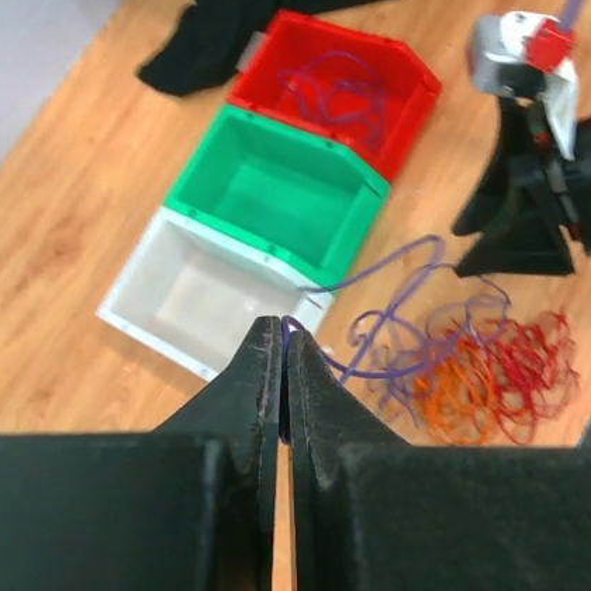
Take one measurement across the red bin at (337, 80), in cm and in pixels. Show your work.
True size: about 18.3 cm
Edge pixels: (262, 46), (422, 125)
Size in the image = sqrt((422 - 262)^2 + (125 - 46)^2) = 178 px
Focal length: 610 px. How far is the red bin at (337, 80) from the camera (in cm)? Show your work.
Distance from the camera = focal length * true size / size in the image = 610 * 18.3 / 178 = 62.7 cm
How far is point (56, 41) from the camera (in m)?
0.743
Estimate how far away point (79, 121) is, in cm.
74.5
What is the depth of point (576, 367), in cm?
52.2
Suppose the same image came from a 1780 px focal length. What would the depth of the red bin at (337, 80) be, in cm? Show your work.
Distance from the camera = focal length * true size / size in the image = 1780 * 18.3 / 178 = 183.0 cm
